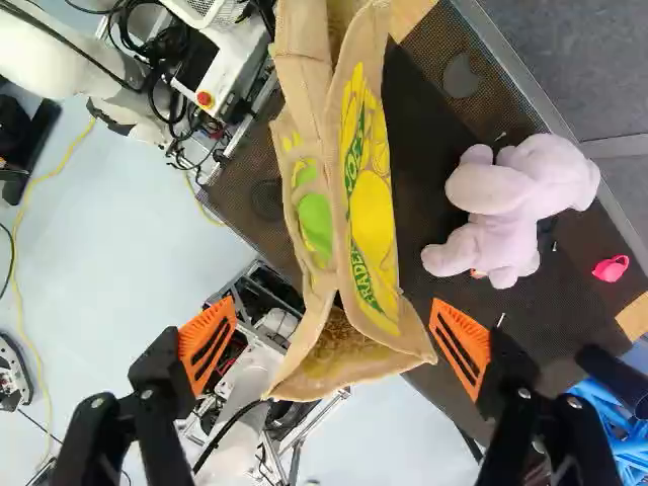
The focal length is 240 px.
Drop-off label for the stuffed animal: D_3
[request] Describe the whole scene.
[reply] A gripper with orange fingertips is reaching toward a tan bag with yellow and green printing at the edge of a dark work surface. A pale stuffed animal and a small pink object lie on the surface to the right. Robot equipment, cables and a light floor can be seen around it.
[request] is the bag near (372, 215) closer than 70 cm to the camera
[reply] Yes
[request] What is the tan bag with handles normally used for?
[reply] It is normally used for carrying groceries or other shopping.
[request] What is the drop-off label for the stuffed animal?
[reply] D_3
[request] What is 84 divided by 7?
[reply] 84 divided by 7 is 12.
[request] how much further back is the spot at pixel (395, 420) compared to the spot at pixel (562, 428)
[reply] 142.1 cm
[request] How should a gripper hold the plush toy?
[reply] Gently, around its soft body
